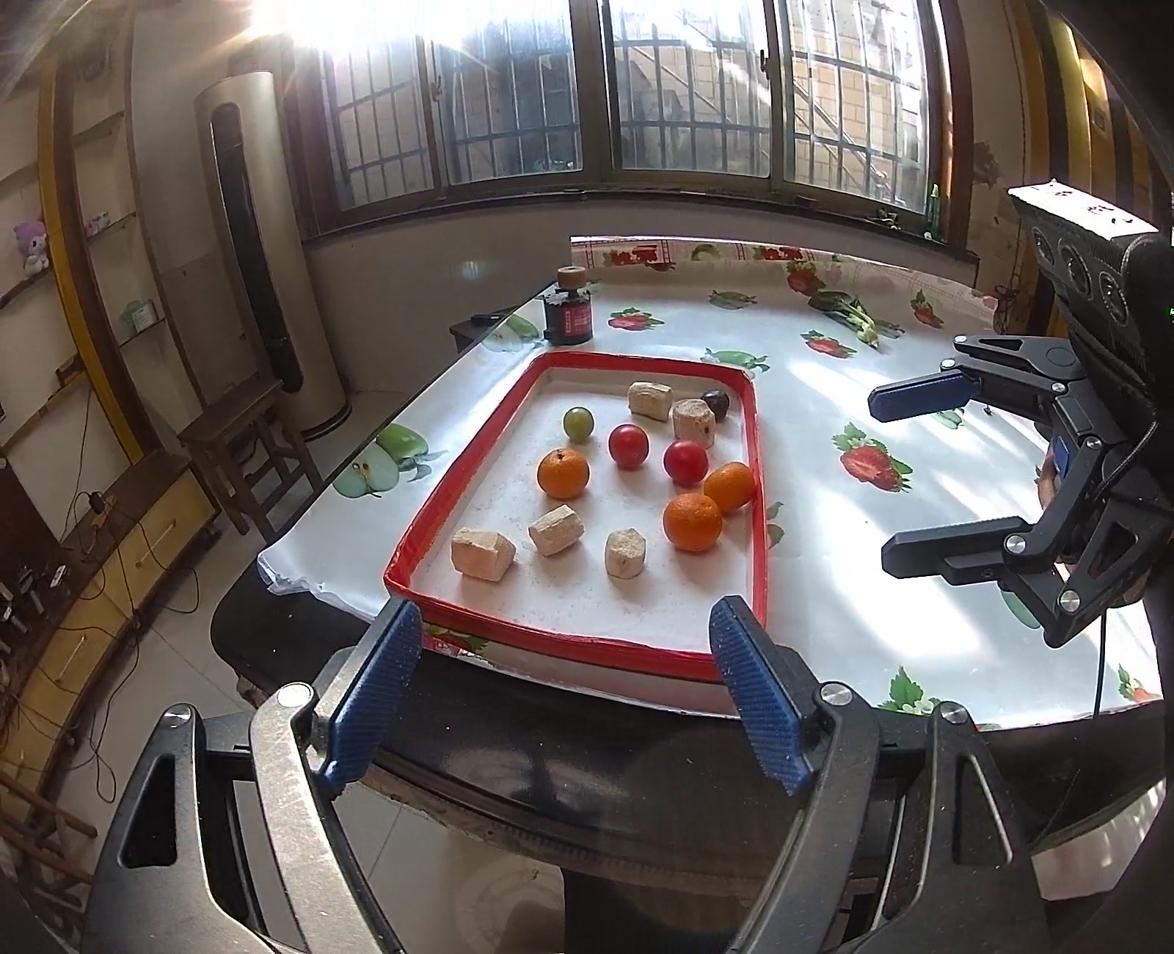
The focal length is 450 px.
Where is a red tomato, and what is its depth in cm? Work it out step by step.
Position in the image: (687, 461)
Edges: (663, 463), (708, 463)
Span in pixels = 708 - 663 = 45 px
Actual span ≈ 3.2 cm
Distance from the camera = focal length · actual span / span in pixels = 450 · 3.2 / 45 = 32.0 cm
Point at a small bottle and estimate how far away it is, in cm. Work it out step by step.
Position in the image: (569, 306)
Edges: (544, 306), (591, 306)
Span in pixels = 591 - 544 = 47 px
Actual span ≈ 5.5 cm
Distance from the camera = focal length · actual span / span in pixels = 450 · 5.5 / 47 = 52.7 cm
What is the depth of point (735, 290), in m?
0.690
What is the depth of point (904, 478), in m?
0.304
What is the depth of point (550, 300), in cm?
51.3
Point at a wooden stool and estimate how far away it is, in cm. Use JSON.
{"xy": [242, 409], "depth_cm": 123.4}
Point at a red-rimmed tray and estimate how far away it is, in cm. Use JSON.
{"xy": [560, 607], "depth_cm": 24.6}
